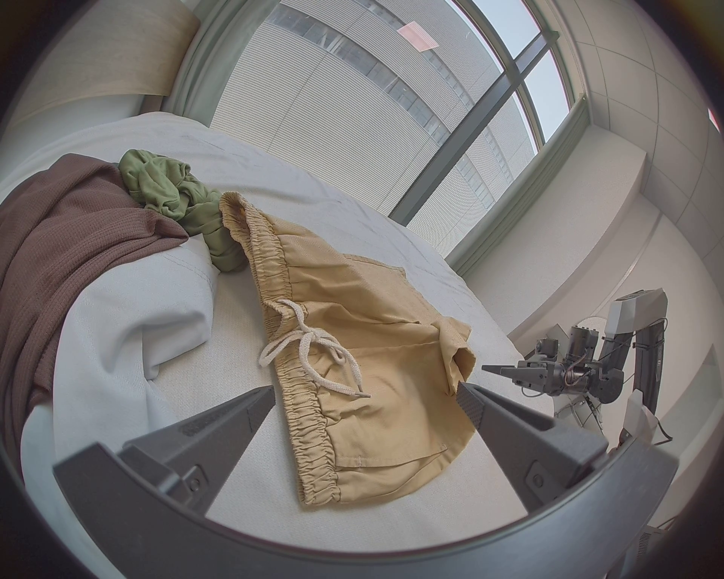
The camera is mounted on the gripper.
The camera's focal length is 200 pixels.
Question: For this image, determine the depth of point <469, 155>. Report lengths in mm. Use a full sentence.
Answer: Seen from the camera, point <469, 155> lies at a depth of 1170 millimeters.

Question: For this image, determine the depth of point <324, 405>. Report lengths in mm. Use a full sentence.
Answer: Seen from the camera, point <324, 405> lies at a depth of 147 millimeters.

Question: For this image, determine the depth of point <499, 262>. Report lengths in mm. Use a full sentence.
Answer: Seen from the camera, point <499, 262> lies at a depth of 1744 millimeters.

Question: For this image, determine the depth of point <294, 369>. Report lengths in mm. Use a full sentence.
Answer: Seen from the camera, point <294, 369> lies at a depth of 160 millimeters.

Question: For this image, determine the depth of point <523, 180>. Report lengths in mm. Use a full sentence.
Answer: Seen from the camera, point <523, 180> lies at a depth of 1330 millimeters.

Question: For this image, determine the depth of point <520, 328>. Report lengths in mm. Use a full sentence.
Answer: Seen from the camera, point <520, 328> lies at a depth of 1630 millimeters.

